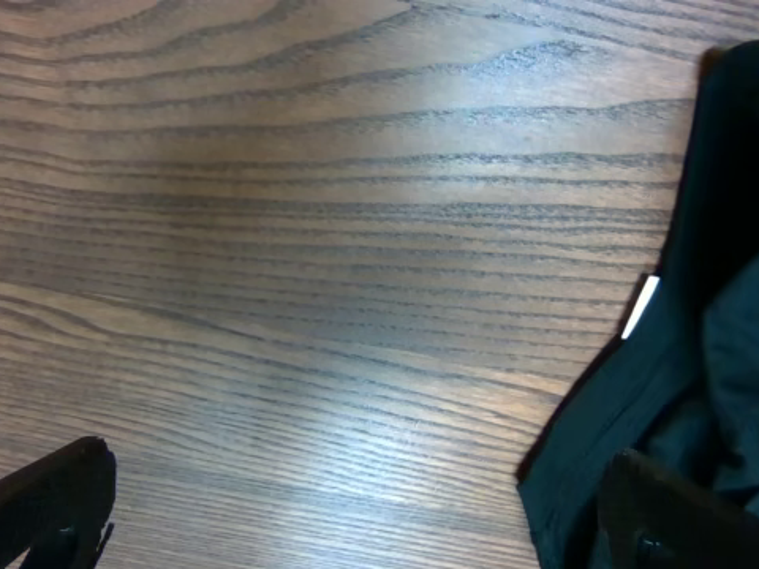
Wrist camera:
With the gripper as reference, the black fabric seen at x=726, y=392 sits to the right.
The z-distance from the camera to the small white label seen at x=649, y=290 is 19.2 centimeters.
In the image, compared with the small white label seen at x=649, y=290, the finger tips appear lower.
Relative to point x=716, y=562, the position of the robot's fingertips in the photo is higher.
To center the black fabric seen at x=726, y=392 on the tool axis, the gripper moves 14.4 centimeters to the right and 5.3 centimeters down.
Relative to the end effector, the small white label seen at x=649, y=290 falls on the right.
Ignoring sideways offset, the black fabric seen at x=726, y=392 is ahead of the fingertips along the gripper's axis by 9.1 centimeters.
